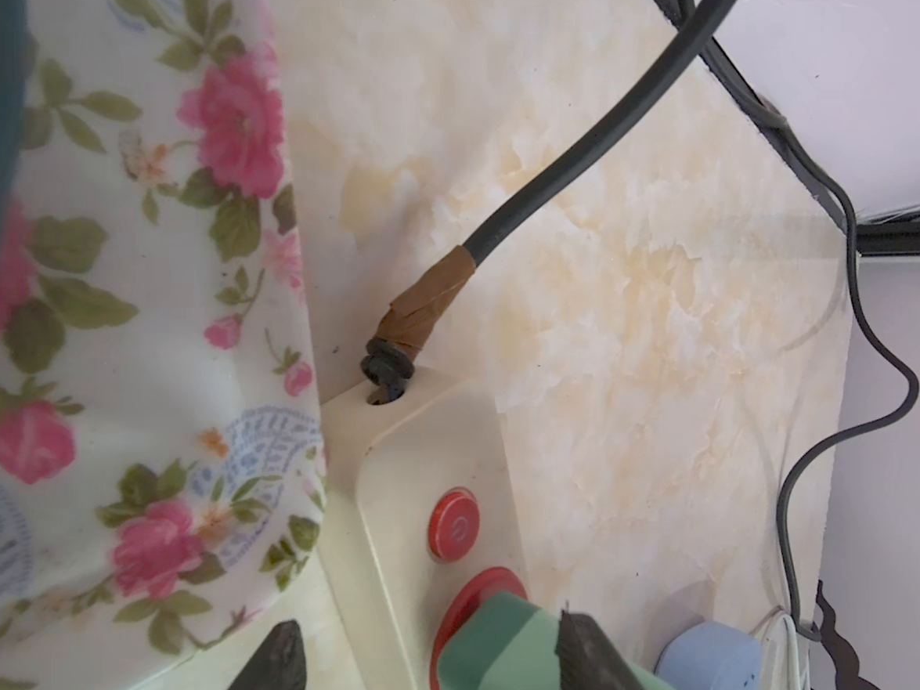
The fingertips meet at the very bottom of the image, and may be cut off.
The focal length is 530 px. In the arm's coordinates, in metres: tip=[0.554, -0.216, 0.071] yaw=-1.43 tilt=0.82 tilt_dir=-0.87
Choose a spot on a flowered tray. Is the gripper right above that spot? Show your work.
Flowered tray: at (88, 518)
Where the gripper would land: (291, 564)
Gap right in the picture ≈ -0.043 m
Gap up in the picture ≈ 0.023 m
Picture right, in the arm's axes = (cos(yaw), sin(yaw)) = (cos(-1.43), sin(-1.43)) = (0.140, -0.990)
Picture up, in the arm's axes = (-sin(yaw), cos(yaw)) = (0.990, 0.140)
Move = gap right × picture right + gap up × picture up = -0.043 × (0.140, -0.990) + 0.023 × (0.990, 0.140) = (0.017, 0.046) m
Goal = tip + move = (0.554, -0.216) + (0.017, 0.046) = (0.571, -0.170) m
Distance to move = √(0.017² + 0.046²) = 0.049 m
Lined up (within 0.02 m)? 0.049 ≥ 0.02, so no
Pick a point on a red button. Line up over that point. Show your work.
Red button: at (453, 518)
Where the gripper would land: (291, 564)
Gap right in the picture ≈ 0.026 m
Gap up in the picture ≈ 0.013 m
Picture right, in the arm's axes = (cos(yaw), sin(yaw)) = (cos(-1.43), sin(-1.43)) = (0.140, -0.990)
Picture up, in the arm's axes = (-sin(yaw), cos(yaw)) = (0.990, 0.140)
Move = gap right × picture right + gap up × picture up = 0.026 × (0.140, -0.990) + 0.013 × (0.990, 0.140) = (0.017, -0.024) m
Goal = tip + move = (0.554, -0.216) + (0.017, -0.024) = (0.571, -0.240) m
Distance to move = √(0.017² + (-0.024)²) = 0.029 m
Lined up before moving (within 0.02 m)? 0.029 ≥ 0.02, so no
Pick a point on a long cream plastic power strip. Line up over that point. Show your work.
Long cream plastic power strip: at (416, 446)
Where the gripper would land: (291, 564)
Gap right in the picture ≈ 0.017 m
Gap up in the picture ≈ 0.031 m
Picture right, in the arm's axes = (cos(yaw), sin(yaw)) = (cos(-1.43), sin(-1.43)) = (0.140, -0.990)
Picture up, in the arm's axes = (-sin(yaw), cos(yaw)) = (0.990, 0.140)
Move = gap right × picture right + gap up × picture up = 0.017 × (0.140, -0.990) + 0.031 × (0.990, 0.140) = (0.033, -0.012) m
Goal = tip + move = (0.554, -0.216) + (0.033, -0.012) = (0.587, -0.228) m
Distance to move = √(0.033² + (-0.012)²) = 0.035 m
Lined up before moving (within 0.02 m)? 0.035 ≥ 0.02, so no
